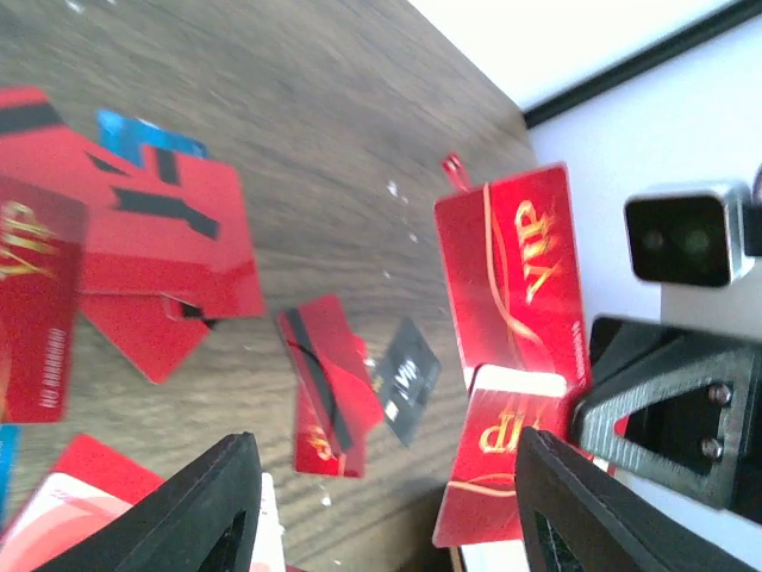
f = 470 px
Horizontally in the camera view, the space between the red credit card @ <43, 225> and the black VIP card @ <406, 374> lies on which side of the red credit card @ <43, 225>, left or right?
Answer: right
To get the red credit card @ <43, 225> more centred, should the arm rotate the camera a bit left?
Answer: yes
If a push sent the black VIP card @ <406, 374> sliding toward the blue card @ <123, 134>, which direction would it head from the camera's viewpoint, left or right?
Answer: left
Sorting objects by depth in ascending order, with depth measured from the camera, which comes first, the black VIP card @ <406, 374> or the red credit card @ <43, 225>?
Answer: the red credit card
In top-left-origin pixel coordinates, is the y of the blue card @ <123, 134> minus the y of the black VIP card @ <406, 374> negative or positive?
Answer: negative
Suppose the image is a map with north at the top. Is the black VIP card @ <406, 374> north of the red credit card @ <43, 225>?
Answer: no
